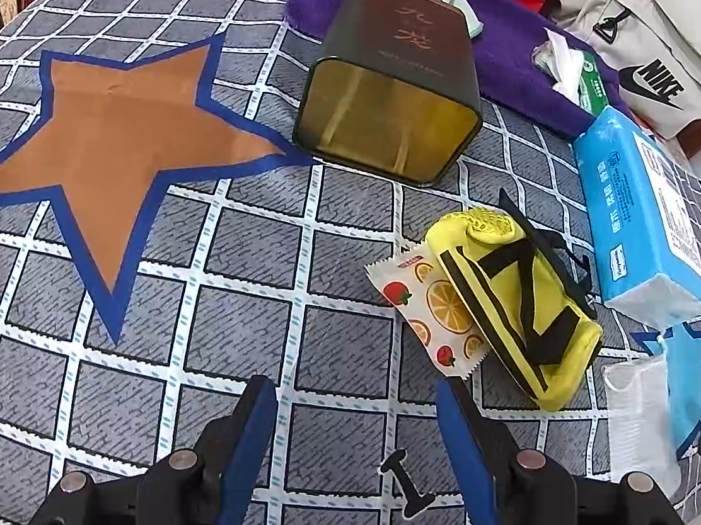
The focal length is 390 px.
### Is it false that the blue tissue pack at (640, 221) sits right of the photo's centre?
No

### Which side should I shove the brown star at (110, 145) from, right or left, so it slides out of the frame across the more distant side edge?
Left

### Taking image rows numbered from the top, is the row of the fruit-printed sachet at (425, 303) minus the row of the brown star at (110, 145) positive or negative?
Positive

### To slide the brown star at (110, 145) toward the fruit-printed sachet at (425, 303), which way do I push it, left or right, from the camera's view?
Right

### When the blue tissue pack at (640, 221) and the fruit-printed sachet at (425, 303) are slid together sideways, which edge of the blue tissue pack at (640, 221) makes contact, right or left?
Left

